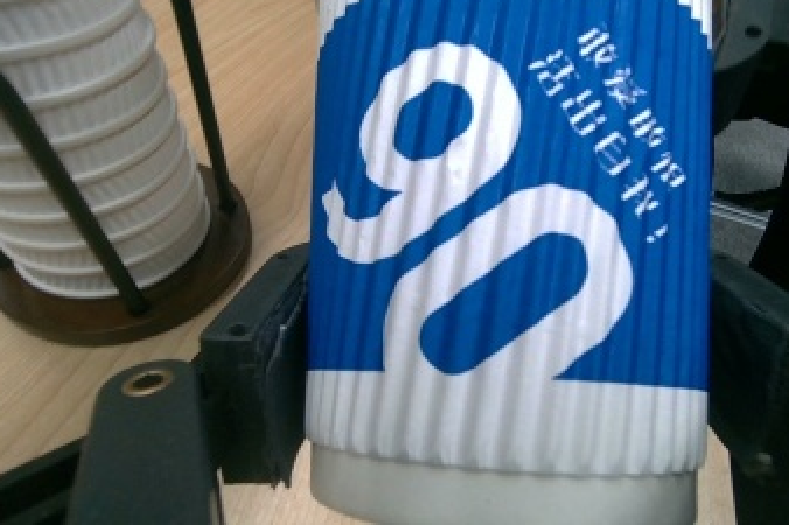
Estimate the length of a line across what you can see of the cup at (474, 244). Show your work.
True size ≈ 5.2 cm
Opposite edges: (312, 243), (707, 246)
Size in pixels = √((707 - 312)² + (246 - 243)²) = 395 px
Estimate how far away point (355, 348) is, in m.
0.063
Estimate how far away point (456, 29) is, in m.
0.060
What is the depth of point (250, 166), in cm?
28.5
